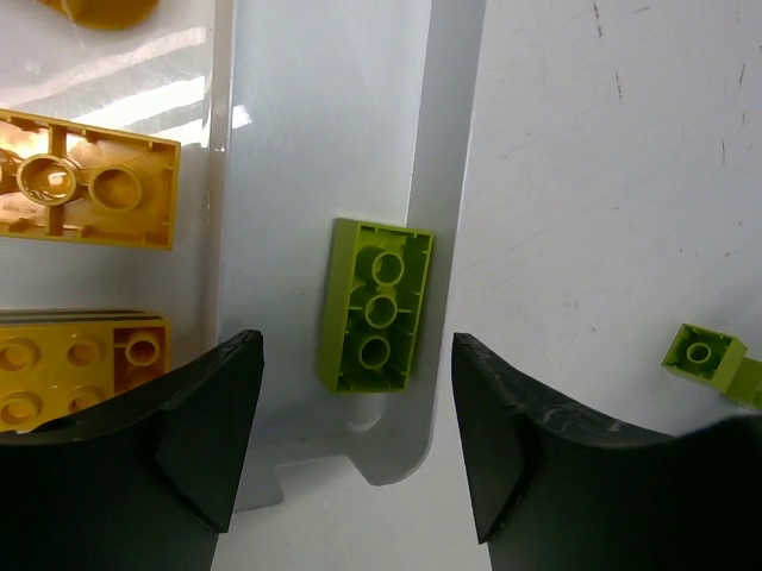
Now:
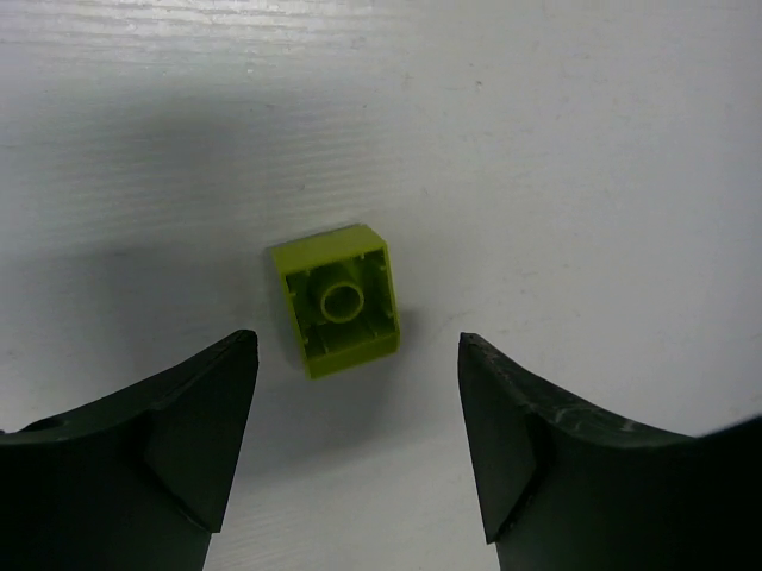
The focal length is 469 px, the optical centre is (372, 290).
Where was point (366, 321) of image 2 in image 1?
moved
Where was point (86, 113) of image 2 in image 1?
out of view
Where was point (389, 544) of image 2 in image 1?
out of view
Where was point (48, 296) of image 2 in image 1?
out of view
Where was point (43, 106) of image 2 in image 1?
out of view
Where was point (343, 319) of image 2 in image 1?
moved
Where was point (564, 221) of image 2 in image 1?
out of view
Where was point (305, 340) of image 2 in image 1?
moved
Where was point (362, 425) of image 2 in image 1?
out of view
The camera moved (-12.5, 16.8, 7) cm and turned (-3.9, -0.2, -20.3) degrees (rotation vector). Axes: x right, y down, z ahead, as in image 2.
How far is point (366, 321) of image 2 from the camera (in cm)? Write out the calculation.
Match in image 1: it moved, so can't triangulate
Depth: about 14.7 cm
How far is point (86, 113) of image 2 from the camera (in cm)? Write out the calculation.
Match in image 1: out of view, so can't triangulate
Depth: about 11.7 cm
